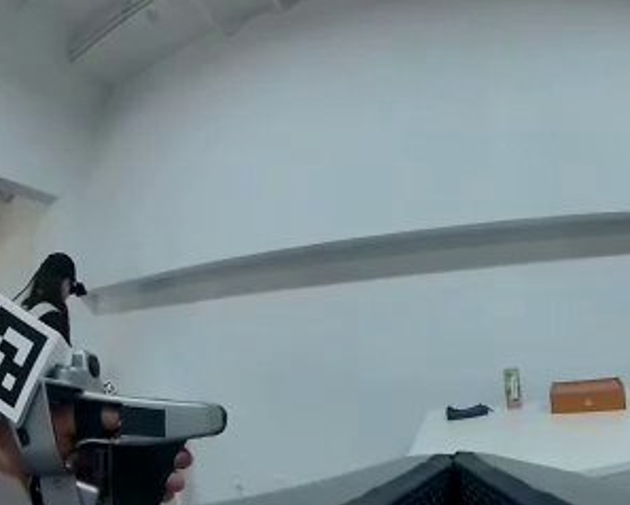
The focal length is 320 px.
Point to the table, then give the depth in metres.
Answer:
(567,440), 0.526 metres

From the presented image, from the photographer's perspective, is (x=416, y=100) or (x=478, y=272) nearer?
(x=478, y=272)

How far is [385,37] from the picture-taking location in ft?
5.019

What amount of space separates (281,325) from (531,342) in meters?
1.153

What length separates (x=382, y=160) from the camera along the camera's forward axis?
1.361 m

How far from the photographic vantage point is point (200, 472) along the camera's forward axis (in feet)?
5.576

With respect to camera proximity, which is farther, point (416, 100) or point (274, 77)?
point (274, 77)

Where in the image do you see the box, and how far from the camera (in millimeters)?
[588,393], 654 millimeters

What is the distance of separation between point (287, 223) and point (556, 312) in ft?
4.047

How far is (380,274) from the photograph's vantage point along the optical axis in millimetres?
1414

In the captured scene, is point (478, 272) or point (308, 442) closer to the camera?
point (478, 272)

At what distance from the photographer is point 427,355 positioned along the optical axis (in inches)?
48.81

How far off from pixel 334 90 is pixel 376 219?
73.3 centimetres

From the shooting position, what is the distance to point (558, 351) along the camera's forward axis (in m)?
0.976

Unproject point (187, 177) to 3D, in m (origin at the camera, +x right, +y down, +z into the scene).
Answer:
(-0.715, -0.413, 1.904)

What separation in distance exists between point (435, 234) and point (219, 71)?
1698mm

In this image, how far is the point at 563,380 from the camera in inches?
36.99

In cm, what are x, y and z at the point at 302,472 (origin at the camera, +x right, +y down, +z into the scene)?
(-13.6, 103.0, 140.7)

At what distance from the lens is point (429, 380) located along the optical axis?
121.3 cm
